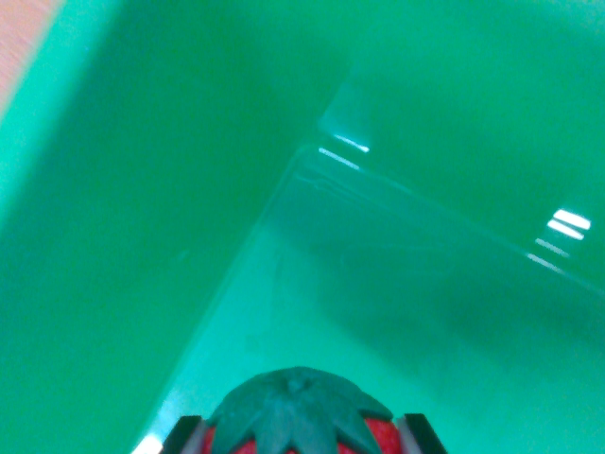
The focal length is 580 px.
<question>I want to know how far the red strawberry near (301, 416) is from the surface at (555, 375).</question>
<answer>About 14.5 cm.</answer>
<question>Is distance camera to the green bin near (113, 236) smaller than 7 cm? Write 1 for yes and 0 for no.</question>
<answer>0</answer>
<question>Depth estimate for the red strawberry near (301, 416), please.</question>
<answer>About 11.7 cm.</answer>
